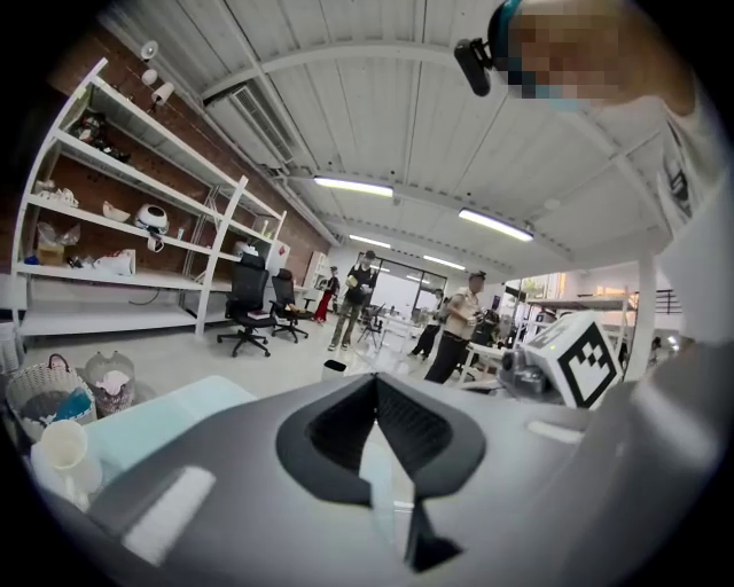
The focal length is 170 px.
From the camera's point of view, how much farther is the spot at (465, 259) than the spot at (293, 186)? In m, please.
approximately 0.81 metres
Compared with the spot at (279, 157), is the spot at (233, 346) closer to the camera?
yes
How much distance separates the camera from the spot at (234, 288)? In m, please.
approximately 1.73 metres
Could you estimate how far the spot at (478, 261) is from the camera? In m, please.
approximately 3.95 metres
